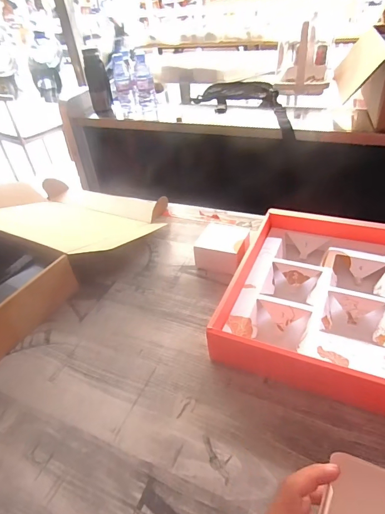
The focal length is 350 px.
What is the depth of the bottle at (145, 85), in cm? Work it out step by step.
Edges: (139, 52), (150, 120)
Physical size ≈ 24.7 cm
Size in pixels = √((150 − 139)² + (120 − 52)²) = 69 px
Depth = focal length × physical size ÷ size in pixels = 350 × 24.7 ÷ 69 = 125.3 cm
